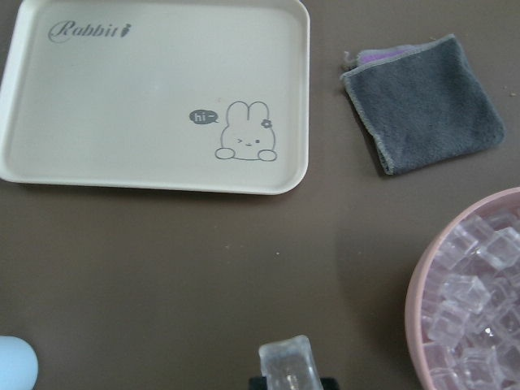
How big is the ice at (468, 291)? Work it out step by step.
True size ≈ 3.3 cm
Endpoints: (446, 279), (486, 302)
Size in pixels = √((486 - 446)² + (302 - 279)²) = 46 px
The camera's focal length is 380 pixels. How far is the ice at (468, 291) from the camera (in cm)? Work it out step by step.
Depth = focal length · true size / size in pixels = 380 · 3.3 / 46 = 27.3 cm
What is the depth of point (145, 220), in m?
0.353
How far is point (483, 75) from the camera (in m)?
0.388
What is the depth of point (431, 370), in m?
0.273
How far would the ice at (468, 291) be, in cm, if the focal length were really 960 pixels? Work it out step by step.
Depth = focal length · true size / size in pixels = 960 · 3.3 / 46 = 68.9 cm
